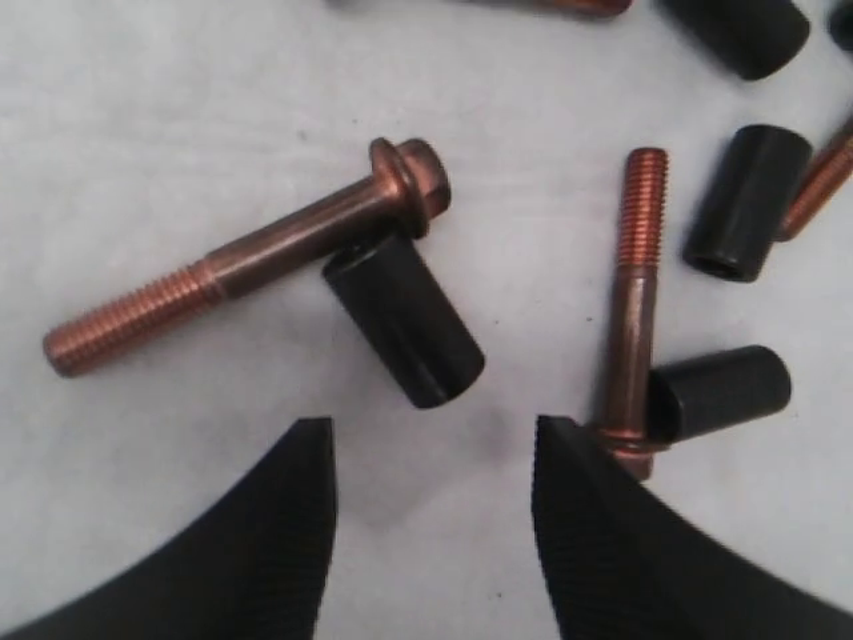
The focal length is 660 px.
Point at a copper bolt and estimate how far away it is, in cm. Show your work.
Pixel: (407, 190)
Opposite edges: (86, 371), (441, 164)
Size in the image = sqrt((441 - 86)^2 + (371 - 164)^2) = 411 px
Real size ≈ 7.7 cm
Depth = focal length * real size / size in the image = 660 * 7.7 / 411 = 12.4 cm
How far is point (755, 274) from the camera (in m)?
0.162
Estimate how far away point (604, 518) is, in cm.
8.3
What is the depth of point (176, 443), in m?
0.129
